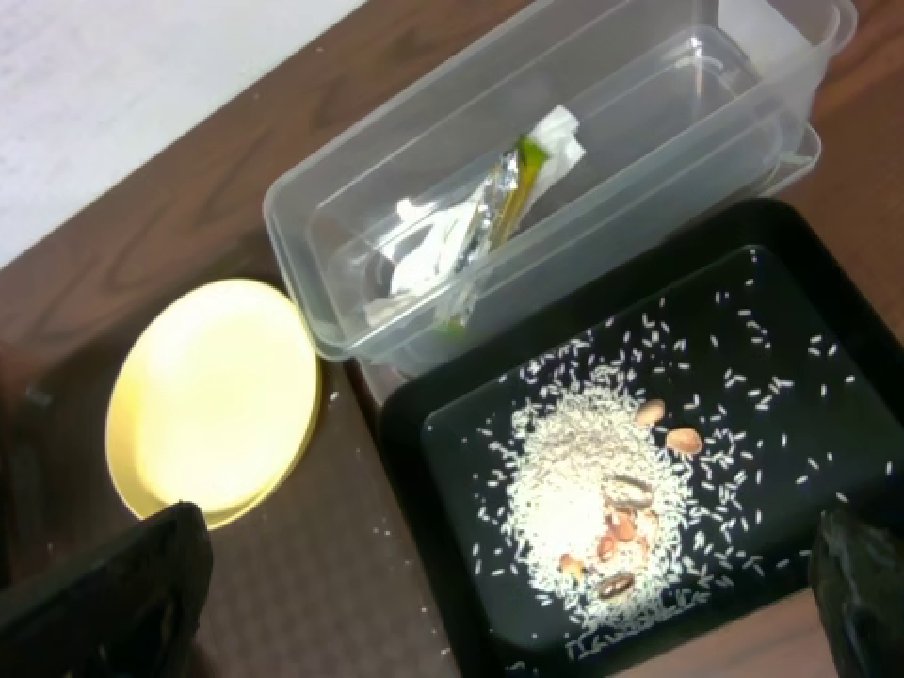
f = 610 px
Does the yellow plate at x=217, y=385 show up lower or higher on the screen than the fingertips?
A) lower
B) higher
B
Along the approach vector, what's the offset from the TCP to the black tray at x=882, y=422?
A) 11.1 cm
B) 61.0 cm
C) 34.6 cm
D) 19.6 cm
D
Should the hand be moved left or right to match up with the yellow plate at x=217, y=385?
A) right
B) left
B
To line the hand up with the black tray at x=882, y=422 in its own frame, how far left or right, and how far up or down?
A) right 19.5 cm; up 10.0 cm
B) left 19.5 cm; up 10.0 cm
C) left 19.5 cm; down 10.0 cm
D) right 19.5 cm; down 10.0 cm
D
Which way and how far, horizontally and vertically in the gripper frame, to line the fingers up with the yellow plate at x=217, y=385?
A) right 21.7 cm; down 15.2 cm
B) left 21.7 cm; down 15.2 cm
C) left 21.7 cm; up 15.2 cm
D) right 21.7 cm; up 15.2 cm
B
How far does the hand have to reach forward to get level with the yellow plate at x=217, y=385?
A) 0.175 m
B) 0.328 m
B
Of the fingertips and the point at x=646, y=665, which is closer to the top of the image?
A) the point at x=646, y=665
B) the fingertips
B
